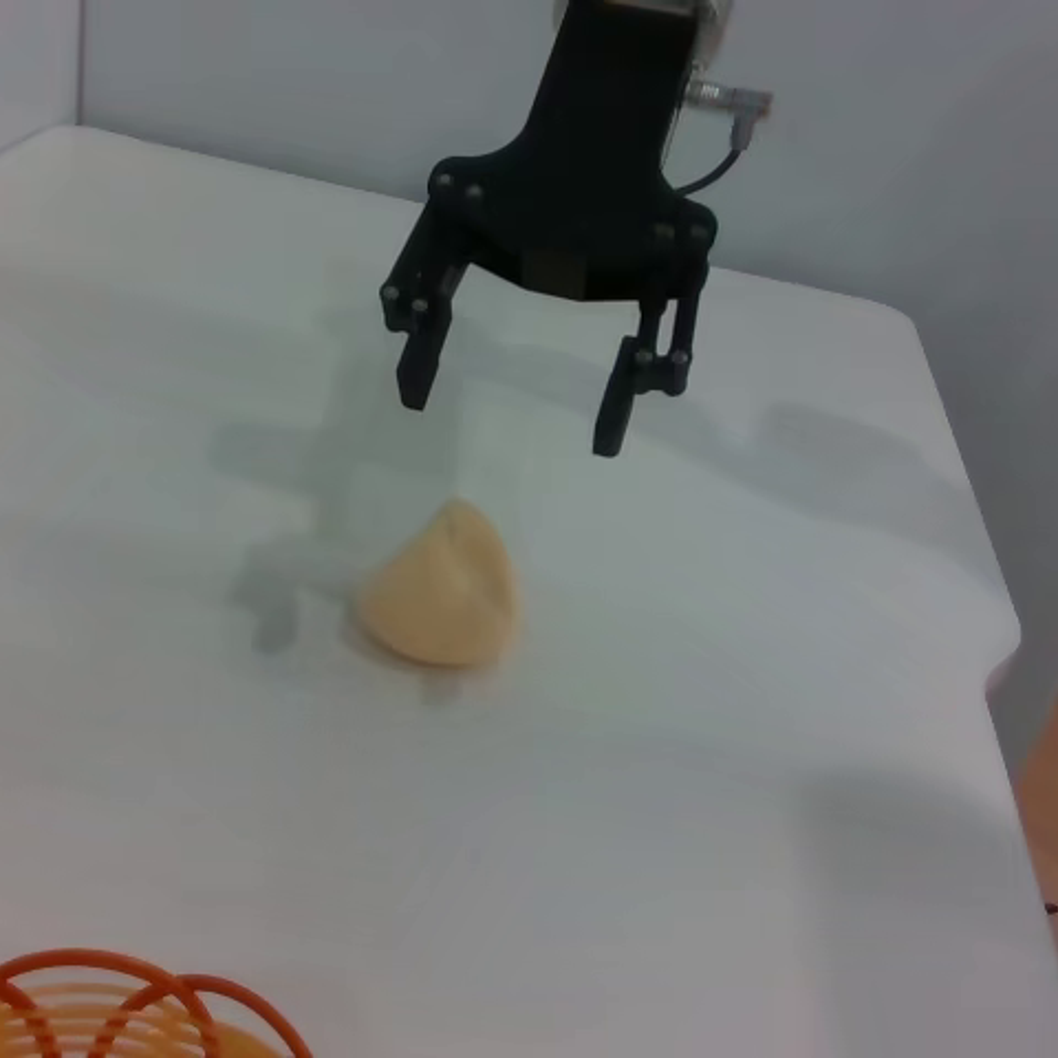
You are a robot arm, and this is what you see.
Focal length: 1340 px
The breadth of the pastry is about 6 centimetres.
